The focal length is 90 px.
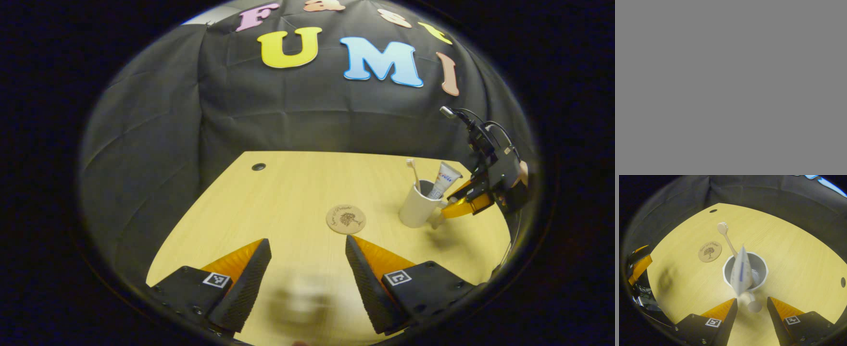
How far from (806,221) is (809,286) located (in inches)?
14.54

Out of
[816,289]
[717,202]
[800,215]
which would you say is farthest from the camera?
[717,202]

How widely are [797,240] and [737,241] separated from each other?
0.257m

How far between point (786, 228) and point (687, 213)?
121.6 cm

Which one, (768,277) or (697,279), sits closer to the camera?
(768,277)

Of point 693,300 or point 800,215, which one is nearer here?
point 693,300

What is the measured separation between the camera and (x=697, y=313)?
0.213 metres

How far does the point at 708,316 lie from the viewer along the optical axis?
0.083 metres

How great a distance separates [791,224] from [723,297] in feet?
1.587

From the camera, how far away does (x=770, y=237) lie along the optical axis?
1.000 feet

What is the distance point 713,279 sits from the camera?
263 millimetres

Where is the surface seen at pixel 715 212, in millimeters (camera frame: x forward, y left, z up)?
(486, 135, 358)

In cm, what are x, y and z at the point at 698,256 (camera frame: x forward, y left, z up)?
(31.9, 13.9, 1.6)

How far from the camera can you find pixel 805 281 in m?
0.192

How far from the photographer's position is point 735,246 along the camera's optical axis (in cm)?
30.8

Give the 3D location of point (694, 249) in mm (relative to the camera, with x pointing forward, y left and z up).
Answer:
(345, 168, 56)

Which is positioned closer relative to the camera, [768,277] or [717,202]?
[768,277]

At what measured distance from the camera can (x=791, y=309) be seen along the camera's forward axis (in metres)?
0.077

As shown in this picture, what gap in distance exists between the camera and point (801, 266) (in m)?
0.220

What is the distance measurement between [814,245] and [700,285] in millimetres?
506

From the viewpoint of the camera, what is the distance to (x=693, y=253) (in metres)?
0.333

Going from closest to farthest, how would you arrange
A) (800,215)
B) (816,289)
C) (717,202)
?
1. (816,289)
2. (800,215)
3. (717,202)

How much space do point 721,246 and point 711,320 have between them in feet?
0.935
